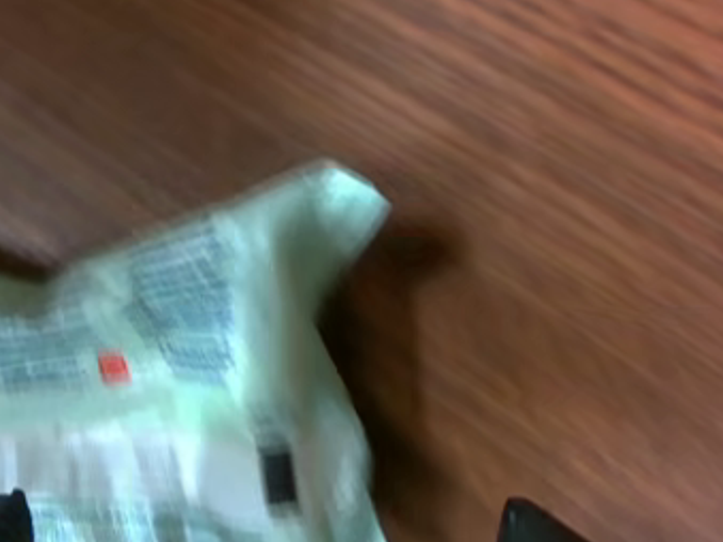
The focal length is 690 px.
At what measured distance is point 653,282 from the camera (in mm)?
116

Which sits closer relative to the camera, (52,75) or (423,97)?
(423,97)

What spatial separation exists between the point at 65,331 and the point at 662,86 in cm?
10.7

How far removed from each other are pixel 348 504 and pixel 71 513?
0.049m

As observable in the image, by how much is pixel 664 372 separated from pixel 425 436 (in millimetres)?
40

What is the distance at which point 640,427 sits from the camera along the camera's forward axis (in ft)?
0.385

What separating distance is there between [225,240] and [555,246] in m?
0.054

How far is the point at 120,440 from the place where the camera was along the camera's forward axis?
4.44 inches

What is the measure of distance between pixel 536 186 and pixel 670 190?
2.0cm

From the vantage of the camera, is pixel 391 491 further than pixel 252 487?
Yes

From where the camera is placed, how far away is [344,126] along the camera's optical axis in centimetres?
12.7

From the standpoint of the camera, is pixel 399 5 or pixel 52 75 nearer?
pixel 399 5

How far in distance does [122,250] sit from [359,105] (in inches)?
2.29

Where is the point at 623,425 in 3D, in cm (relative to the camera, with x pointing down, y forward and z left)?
(2.5, 11.8, -4.2)

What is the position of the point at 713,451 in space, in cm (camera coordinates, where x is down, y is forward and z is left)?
(2.8, 11.5, -5.4)

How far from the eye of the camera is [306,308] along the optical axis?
11.1cm

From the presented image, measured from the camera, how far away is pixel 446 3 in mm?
121

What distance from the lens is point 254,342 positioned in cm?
10.5

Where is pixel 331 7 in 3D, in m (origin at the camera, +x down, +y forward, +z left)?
(-0.048, 0.127, 0.006)

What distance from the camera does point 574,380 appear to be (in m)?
0.120

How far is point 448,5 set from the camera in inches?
4.77
